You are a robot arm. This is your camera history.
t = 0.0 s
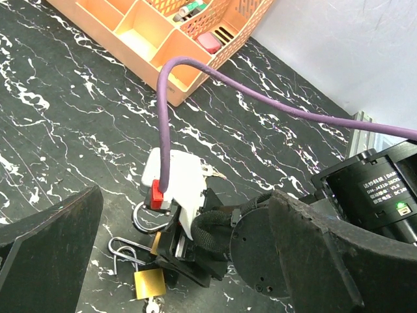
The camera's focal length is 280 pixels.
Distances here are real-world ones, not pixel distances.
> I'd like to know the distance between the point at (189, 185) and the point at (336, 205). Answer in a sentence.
The distance from the point at (189, 185) to the point at (336, 205) is 12.2cm.
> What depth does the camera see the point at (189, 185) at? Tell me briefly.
The point at (189, 185) sits 23.8cm from the camera.
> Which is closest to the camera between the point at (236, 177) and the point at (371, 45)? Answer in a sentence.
Measured from the camera, the closer of the point at (236, 177) and the point at (371, 45) is the point at (236, 177).
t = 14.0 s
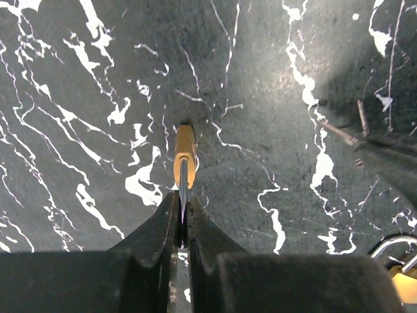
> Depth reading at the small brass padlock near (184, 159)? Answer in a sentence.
From the look of it, the small brass padlock near (184, 159) is 15.6cm from the camera.
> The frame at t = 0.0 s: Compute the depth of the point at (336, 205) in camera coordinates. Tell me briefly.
The depth of the point at (336, 205) is 23.7cm.
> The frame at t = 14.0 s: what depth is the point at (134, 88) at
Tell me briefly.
The point at (134, 88) is at a depth of 16.4cm.
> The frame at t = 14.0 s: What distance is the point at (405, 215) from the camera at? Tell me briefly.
From the lens, the point at (405, 215) is about 20.9cm away.
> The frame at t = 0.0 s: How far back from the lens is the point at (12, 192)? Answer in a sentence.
The estimated depth of the point at (12, 192) from the camera is 32.3cm.
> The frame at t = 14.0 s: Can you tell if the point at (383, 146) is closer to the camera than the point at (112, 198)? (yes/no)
yes
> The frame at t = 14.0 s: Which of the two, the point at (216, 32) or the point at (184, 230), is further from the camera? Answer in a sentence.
Between the point at (216, 32) and the point at (184, 230), the greater distance from the camera belongs to the point at (216, 32).
